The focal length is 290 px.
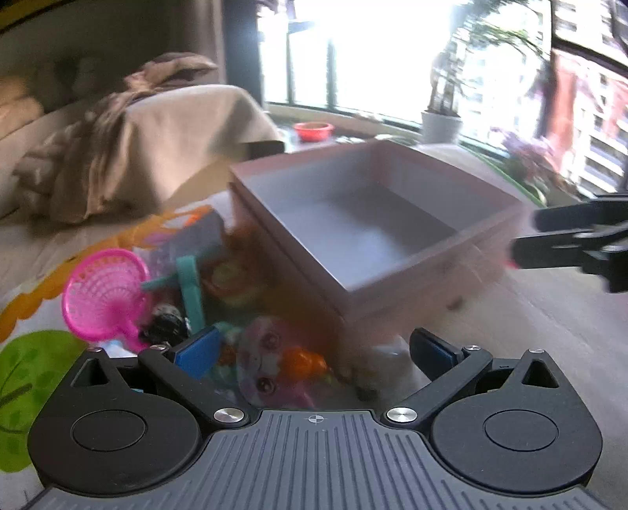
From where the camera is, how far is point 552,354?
0.159m

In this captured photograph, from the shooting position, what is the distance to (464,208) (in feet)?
0.860

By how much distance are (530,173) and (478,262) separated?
5.132ft

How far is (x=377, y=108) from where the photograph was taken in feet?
7.889

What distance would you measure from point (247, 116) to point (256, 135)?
4.5 cm

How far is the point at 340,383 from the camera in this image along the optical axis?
0.162 m

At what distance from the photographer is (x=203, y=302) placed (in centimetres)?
19.1

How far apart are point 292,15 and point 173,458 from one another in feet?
11.022

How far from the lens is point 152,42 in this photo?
0.768 metres

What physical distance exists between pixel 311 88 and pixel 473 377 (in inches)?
131.55

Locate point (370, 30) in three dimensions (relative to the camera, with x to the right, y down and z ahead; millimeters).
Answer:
(493, -2021, 1980)

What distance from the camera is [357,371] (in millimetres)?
167

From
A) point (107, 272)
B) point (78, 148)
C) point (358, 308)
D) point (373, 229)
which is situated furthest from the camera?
point (78, 148)

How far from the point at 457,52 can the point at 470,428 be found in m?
1.998

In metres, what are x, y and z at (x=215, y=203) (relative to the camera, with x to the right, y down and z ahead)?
(-0.119, -0.067, 0.333)

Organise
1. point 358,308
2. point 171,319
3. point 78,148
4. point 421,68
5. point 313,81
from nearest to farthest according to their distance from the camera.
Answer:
point 358,308 → point 171,319 → point 78,148 → point 421,68 → point 313,81

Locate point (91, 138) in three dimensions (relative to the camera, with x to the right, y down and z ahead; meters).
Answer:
(-0.428, -0.232, 0.407)

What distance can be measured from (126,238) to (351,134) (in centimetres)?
252.6

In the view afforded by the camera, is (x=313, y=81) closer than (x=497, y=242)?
No

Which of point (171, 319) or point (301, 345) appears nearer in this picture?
point (301, 345)

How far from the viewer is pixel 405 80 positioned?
205.0cm

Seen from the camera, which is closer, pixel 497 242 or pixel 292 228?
pixel 497 242

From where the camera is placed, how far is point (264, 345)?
0.454 ft
